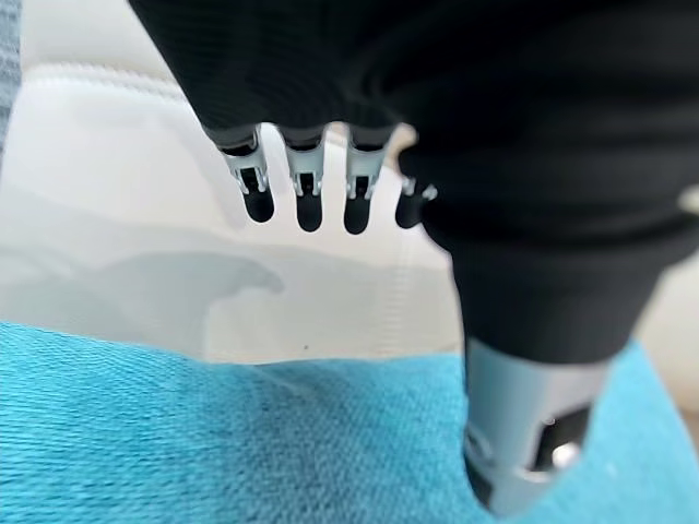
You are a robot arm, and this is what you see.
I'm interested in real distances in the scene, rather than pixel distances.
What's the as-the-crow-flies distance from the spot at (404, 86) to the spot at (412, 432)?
About 10.2 cm, straight-line.
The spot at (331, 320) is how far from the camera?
Looks like 28.4 cm.
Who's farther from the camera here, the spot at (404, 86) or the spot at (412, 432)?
the spot at (412, 432)
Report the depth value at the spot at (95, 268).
About 20.8 cm.
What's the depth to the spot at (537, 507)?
The camera is 12.2 cm from the spot at (537, 507).
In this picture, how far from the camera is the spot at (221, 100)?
Maybe 8.3 cm.
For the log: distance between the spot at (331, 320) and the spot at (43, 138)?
Approximately 21.7 cm.
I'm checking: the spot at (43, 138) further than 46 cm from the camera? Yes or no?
No.
